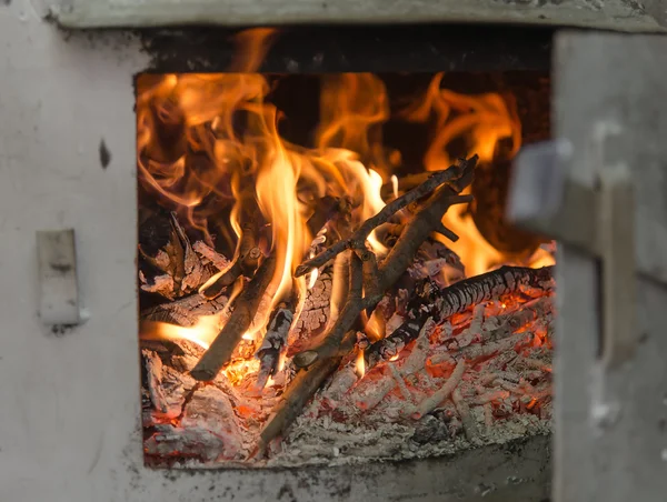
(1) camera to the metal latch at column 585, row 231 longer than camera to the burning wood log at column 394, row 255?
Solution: no
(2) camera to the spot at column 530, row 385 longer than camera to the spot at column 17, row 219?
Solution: yes
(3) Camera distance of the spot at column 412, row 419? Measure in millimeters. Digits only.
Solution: 977
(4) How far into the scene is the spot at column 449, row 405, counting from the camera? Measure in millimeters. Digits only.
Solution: 989
